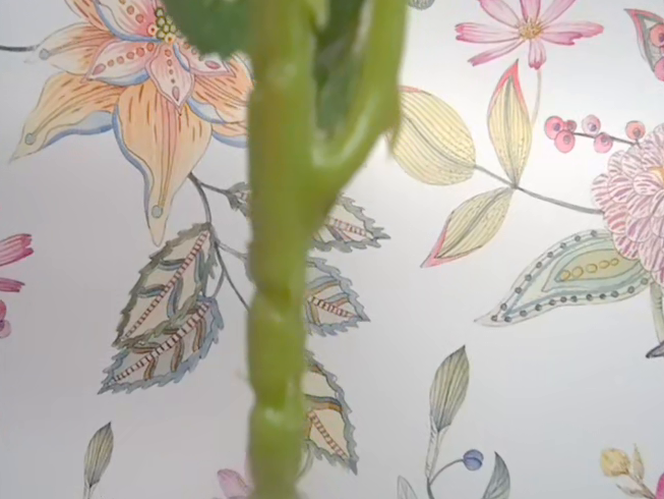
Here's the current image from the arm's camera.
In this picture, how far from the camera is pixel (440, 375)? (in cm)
43.5
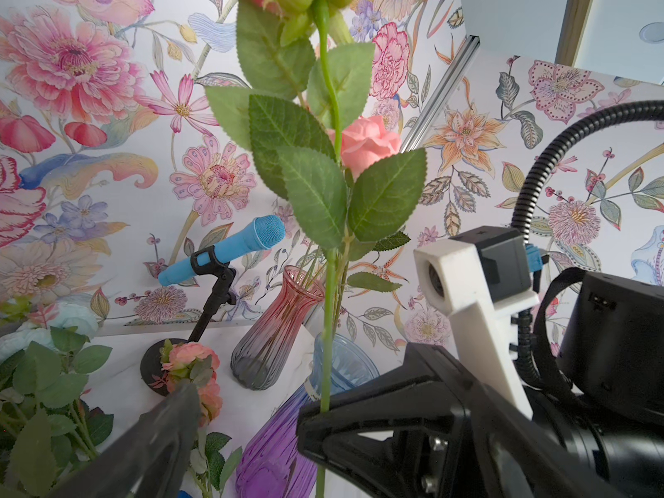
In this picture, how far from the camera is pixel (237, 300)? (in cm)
69.5
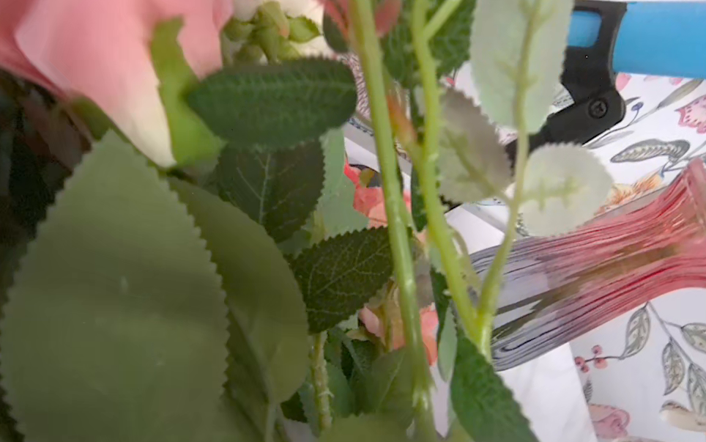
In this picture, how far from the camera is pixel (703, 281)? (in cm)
32.3
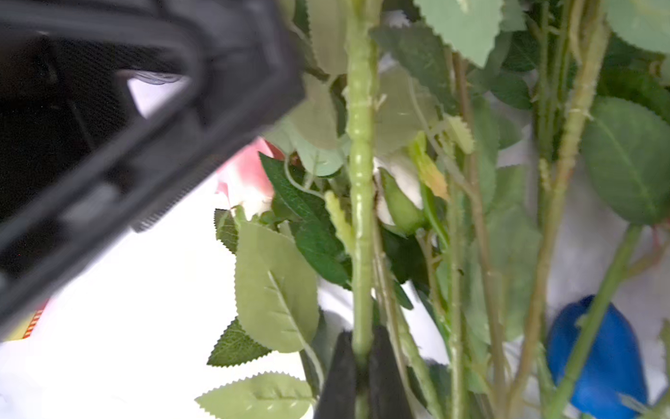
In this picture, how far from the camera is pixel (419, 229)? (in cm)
16.8
